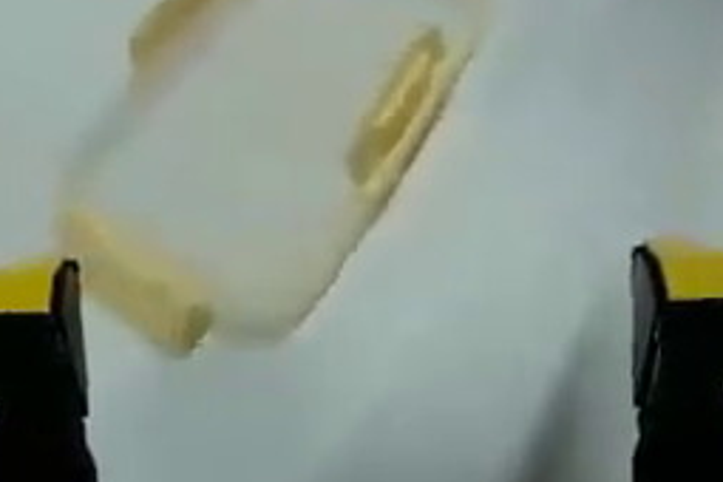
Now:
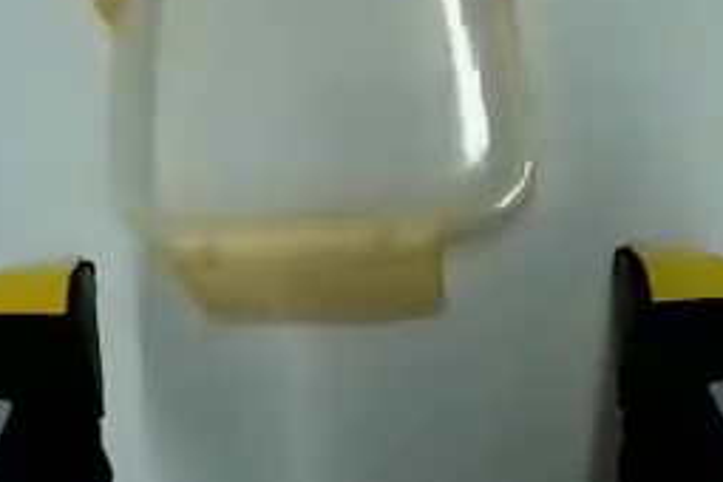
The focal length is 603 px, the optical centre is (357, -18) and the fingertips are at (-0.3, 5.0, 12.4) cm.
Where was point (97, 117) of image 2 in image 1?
[88, 119]
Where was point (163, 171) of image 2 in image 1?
[99, 177]
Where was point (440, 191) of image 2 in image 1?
[240, 289]
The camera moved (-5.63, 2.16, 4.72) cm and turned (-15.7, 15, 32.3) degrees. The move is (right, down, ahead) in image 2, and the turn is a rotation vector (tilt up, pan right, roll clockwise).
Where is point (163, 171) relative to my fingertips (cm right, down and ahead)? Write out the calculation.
In image 1: (99, 177)
Lens distortion: significant, but it mostly cancels in the depth
Without the rotation = (99, 177) rotated by (15.7, -15, -32.3) degrees = (40, 181)
Shift in x = 40 − 163 = -123 px
Pixels from centre = 40 − 357 = -317 px
Depth = (focal length × move right − pixels from centre × move ahead) / shift = (603 × (-5.63) − (-317) × 4.72) / (-123) = (-3394.89 − (-1496.24)) / (-123) = -1898.65 / (-123) = 15.4 cm
Right of the camera ≈ -5.4 cm
Down from the camera ≈ 5.2 cm
Offset = (right, down, depth) − fingertips = (-5.4, 5.2, 15.4) − (-0.3, 5.0, 12.4) = (-5.1, 0.2, 3.0) cm
Would the fingertips close on that exact spot? no
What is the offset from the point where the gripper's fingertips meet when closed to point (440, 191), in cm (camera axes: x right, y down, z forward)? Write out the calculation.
In image 1: (240, 289)
Lens distortion: significant, but it mostly cancels in the depth
Without the rotation = (240, 289) rotated by (15.7, -15, -32.3) degrees = (229, 174)
Shift in x = 229 − 440 = -211 px
Pixels from centre = 229 − 357 = -128 px
Depth = (focal length × move right − pixels from centre × move ahead) / shift = (603 × (-5.63) − (-128) × 4.72) / (-211) = (-3394.89 − (-604.16)) / (-211) = -2790.73 / (-211) = 13.2 cm
Right of the camera ≈ 1.9 cm
Down from the camera ≈ 4.8 cm
Offset = (right, down, depth) − fingertips = (1.9, 4.8, 13.2) − (-0.3, 5.0, 12.4) = (2.2, -0.2, 0.8) cm
Would the fingertips close on that exact spot? maybe
